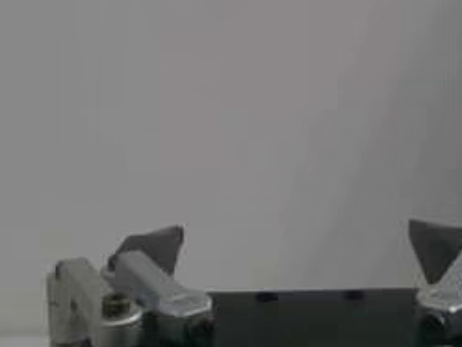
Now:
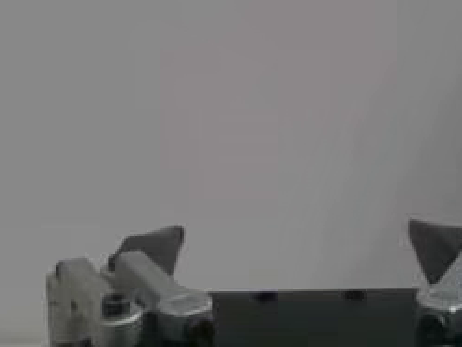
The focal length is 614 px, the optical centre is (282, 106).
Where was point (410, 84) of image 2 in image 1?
[357, 67]
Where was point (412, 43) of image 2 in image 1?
[359, 27]
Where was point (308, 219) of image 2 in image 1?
[256, 204]
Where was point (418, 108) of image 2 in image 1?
[365, 91]
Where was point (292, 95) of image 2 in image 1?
[238, 79]
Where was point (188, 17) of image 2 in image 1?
[131, 0]
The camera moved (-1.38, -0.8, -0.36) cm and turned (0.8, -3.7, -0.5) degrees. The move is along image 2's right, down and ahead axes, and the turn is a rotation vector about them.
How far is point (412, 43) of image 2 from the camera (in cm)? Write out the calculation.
Same point in image 1: (359, 27)
Lens distortion: small
With the camera's turn undone = (359, 27) rotated by (-0.8, 3.7, 0.5) degrees = (400, 36)
Shift in x = 400 − 412 = -12 px
Pixels from centre = 400 − 282 = 118 px
Depth = (focal length × move right − pixels from centre × move ahead) / shift = (614 × (-1.38) − 118 × (-0.36)) / (-12) = (-847.32 − (-42.48)) / (-12) = -804.84 / (-12) = 67.1 cm
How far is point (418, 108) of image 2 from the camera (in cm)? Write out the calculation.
Same point in image 1: (365, 91)
Lens distortion: small
With the camera's turn undone = (365, 91) rotated by (-0.8, 3.7, 0.5) degrees = (406, 100)
Shift in x = 406 − 418 = -12 px
Pixels from centre = 406 − 282 = 124 px
Depth = (focal length × move right − pixels from centre × move ahead) / shift = (614 × (-1.38) − 124 × (-0.36)) / (-12) = (-847.32 − (-44.64)) / (-12) = -802.68 / (-12) = 66.9 cm
